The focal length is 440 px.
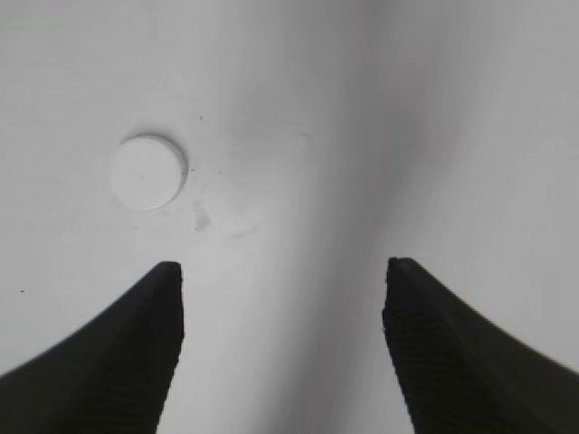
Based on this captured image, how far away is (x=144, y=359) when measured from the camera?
91mm

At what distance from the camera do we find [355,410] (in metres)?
0.275

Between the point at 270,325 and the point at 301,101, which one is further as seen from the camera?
the point at 270,325

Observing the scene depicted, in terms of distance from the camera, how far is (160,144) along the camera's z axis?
0.238 metres

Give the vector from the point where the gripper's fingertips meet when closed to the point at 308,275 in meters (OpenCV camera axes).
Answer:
(0.011, 0.018, 0.135)

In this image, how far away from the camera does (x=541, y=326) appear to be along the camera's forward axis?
0.266 meters

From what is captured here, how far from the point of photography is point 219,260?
9.95 inches

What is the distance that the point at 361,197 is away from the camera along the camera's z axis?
247 millimetres

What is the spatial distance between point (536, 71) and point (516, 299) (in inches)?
5.07

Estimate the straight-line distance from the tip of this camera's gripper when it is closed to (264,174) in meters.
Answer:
0.129

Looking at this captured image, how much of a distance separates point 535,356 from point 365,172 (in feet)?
0.570

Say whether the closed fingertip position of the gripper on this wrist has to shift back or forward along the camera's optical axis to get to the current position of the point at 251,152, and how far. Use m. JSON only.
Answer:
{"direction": "forward", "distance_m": 0.120}

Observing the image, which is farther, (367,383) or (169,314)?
(367,383)

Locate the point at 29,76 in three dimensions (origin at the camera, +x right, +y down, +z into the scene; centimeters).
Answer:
(-13.5, -6.4, 23.1)

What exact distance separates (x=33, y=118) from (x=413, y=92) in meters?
0.201

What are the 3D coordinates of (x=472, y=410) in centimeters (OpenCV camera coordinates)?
(2.9, 3.4, 7.2)

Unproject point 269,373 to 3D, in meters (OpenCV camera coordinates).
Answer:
(-0.014, 0.104, 0.268)

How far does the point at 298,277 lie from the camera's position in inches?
10.08

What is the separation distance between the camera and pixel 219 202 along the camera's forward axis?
0.807 feet

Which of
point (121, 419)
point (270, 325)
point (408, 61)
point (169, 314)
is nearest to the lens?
point (121, 419)

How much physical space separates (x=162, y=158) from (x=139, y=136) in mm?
17

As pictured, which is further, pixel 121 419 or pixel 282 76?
pixel 282 76

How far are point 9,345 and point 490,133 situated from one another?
298mm

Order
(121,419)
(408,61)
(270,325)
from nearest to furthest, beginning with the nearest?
(121,419) → (408,61) → (270,325)

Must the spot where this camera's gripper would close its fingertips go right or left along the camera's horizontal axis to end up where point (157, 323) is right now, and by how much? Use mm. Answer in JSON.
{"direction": "left", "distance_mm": 28}

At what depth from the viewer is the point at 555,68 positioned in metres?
0.235

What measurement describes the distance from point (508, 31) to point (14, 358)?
329mm
